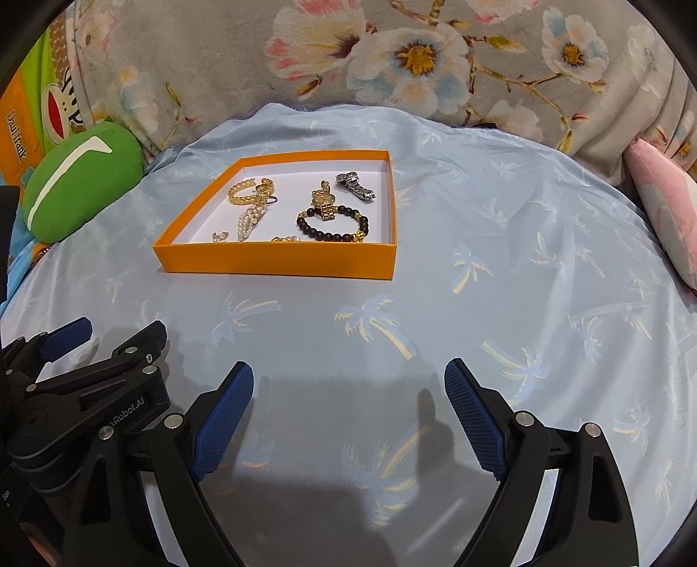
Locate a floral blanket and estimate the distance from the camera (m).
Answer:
(392, 66), 0.331 m

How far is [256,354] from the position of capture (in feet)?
0.50

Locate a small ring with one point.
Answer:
[271, 199]

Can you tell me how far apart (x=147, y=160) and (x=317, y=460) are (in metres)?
0.71

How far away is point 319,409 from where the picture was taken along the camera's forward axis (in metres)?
0.13

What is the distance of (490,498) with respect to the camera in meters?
0.09

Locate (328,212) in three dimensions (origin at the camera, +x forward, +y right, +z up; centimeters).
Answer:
(24.7, -2.1, 7.6)

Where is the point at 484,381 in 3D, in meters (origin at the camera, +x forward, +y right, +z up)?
(0.133, 0.076, -0.050)

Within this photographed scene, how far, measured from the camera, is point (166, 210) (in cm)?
29.9

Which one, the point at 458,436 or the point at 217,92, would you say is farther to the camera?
the point at 217,92

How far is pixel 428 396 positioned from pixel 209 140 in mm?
534

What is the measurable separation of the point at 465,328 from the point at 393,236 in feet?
0.26

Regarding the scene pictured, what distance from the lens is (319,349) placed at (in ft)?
0.51

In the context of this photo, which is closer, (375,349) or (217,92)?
(375,349)

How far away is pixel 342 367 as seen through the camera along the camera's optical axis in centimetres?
14.6

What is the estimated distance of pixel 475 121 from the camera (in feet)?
1.34

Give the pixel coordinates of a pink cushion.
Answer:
(667,210)

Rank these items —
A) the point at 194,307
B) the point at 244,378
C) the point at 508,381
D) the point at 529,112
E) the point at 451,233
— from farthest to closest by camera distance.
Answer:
the point at 529,112, the point at 451,233, the point at 194,307, the point at 508,381, the point at 244,378

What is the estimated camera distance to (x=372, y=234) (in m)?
0.23

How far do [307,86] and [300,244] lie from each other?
1.299 feet
